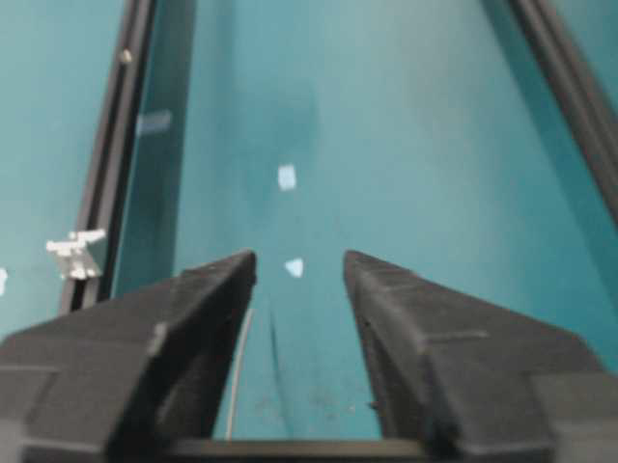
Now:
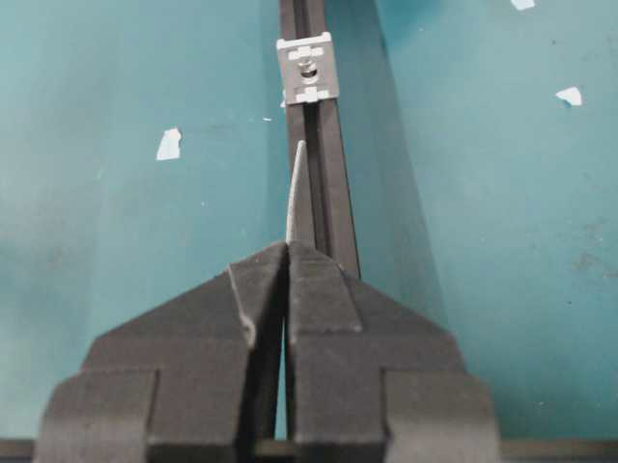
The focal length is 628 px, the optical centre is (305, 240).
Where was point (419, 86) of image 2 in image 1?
[192, 248]
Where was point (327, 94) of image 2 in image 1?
[93, 274]
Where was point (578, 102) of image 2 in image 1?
[298, 274]
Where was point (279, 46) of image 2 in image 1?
[49, 248]
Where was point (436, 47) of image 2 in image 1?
[213, 215]
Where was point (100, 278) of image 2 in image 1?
out of view
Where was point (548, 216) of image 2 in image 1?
[250, 366]
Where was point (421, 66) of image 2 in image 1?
[198, 230]
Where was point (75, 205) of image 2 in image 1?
out of view
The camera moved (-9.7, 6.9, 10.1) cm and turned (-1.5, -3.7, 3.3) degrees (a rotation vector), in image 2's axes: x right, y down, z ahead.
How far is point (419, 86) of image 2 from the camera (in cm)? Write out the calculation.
In image 1: (192, 248)
Lens distortion: small
Without the rotation = (192, 248) rotated by (1.5, 3.7, -3.3) degrees = (234, 237)
Parallax in x = 234 − 419 = -185 px
Pixels from centre = 234 − 305 = -71 px
Depth = (focal length × move right − pixels from centre × move ahead) / parallax = (628 × (-9.7) − (-71) × 10.1) / (-185) = (-6091.6 − (-717.1)) / (-185) = -5374.5 / (-185) = 29.1 cm
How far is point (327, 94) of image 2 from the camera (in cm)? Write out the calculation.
In image 1: (93, 274)
Lens distortion: small
Without the rotation = (93, 274) rotated by (1.5, 3.7, -3.3) degrees = (139, 268)
Parallax in x = 139 − 327 = -188 px
Pixels from centre = 139 − 305 = -166 px
Depth = (focal length × move right − pixels from centre × move ahead) / parallax = (628 × (-9.7) − (-166) × 10.1) / (-188) = (-6091.6 − (-1676.6)) / (-188) = -4415 / (-188) = 23.5 cm
